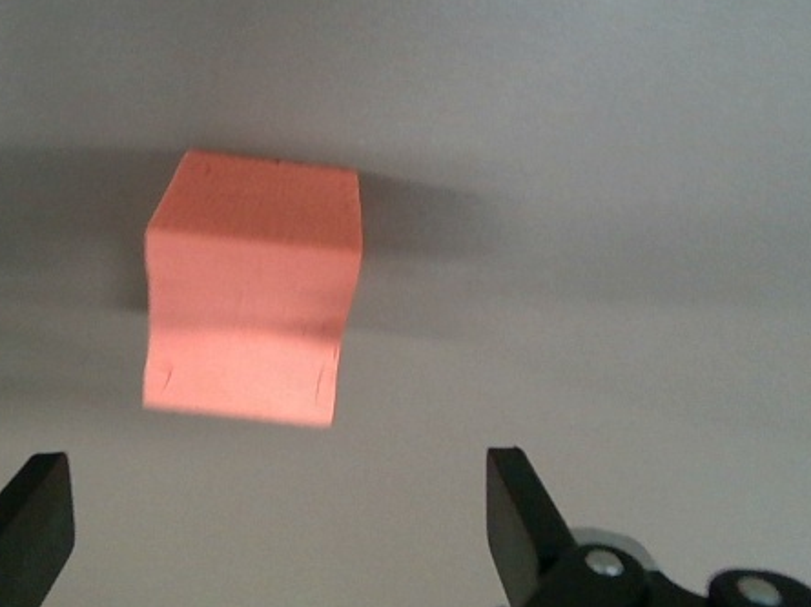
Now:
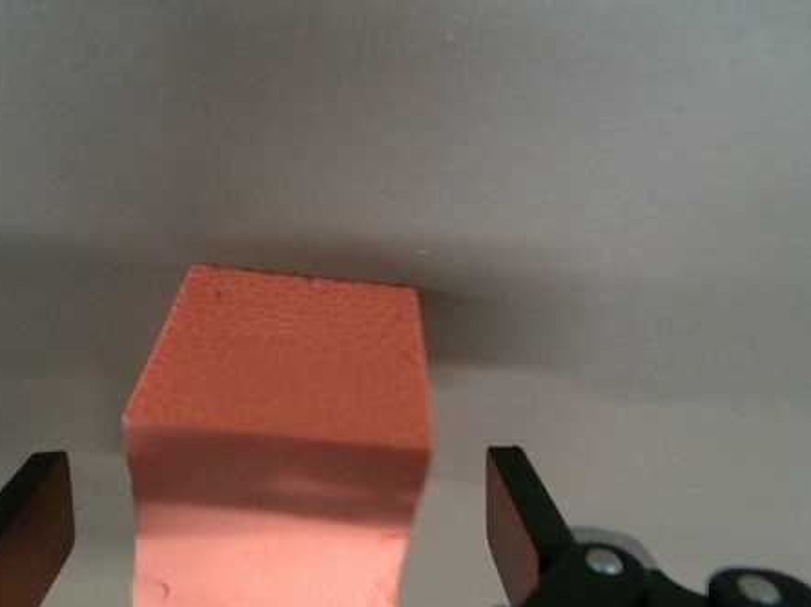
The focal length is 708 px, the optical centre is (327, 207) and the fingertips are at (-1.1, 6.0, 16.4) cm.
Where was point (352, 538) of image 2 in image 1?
[305, 332]
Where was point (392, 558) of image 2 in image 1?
[333, 348]
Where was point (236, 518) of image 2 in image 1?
[221, 316]
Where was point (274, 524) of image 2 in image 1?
[249, 320]
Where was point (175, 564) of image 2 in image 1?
[176, 353]
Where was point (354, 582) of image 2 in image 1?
[306, 365]
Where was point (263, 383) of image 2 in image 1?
[243, 219]
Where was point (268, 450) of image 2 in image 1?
[246, 260]
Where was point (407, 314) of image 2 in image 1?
[349, 184]
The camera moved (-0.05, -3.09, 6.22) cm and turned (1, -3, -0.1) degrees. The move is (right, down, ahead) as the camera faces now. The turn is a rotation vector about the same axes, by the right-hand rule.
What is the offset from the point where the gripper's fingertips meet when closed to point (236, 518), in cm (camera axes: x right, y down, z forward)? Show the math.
Match in image 1: (221, 316)
Lens distortion: small
Without the rotation = (221, 316) rotated by (-1, 3, 0.1) degrees = (258, 328)
Shift in y = 328 - 518 = -190 px
Pixels from centre = 328 - 207 = 121 px
Depth = (focal length * move down - pixels from centre * move ahead) / shift = (708 * (-3.09) - 121 * 6.22) / (-190) = (-2187.72 - 752.62) / (-190) = -2940.34 / (-190) = 15.5 cm
Right of the camera = (x - centre x) * depth / focal length = (236 - 327) * 15.5 / 708 = -2.0 cm
Down from the camera = (y - centre y) * depth / focal length = (518 - 207) * 15.5 / 708 = 6.8 cm
Offset = (right, down, depth) - fingertips = (-2.0, 6.8, 15.5) - (-1.1, 6.0, 16.4) = (-0.9, 0.8, -0.9) cm
Would closing now pinch that exact spot? yes
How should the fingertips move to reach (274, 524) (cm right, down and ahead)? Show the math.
Match in image 1: (249, 320)
Lens distortion: small
Without the rotation = (249, 320) rotated by (-1, 3, 0.1) degrees = (286, 332)
Shift in y = 332 - 524 = -192 px
Pixels from centre = 332 - 207 = 125 px
Depth = (focal length * move down - pixels from centre * move ahead) / shift = (708 * (-3.09) - 125 * 6.22) / (-192) = (-2187.72 - 777.5) / (-192) = -2965.22 / (-192) = 15.4 cm
Right of the camera = (x - centre x) * depth / focal length = (274 - 327) * 15.4 / 708 = -1.2 cm
Down from the camera = (y - centre y) * depth / focal length = (524 - 207) * 15.4 / 708 = 6.9 cm
Offset = (right, down, depth) - fingertips = (-1.2, 6.9, 15.4) - (-1.1, 6.0, 16.4) = (-0.1, 0.9, -1.0) cm
Would closing now pinch that exact spot? yes
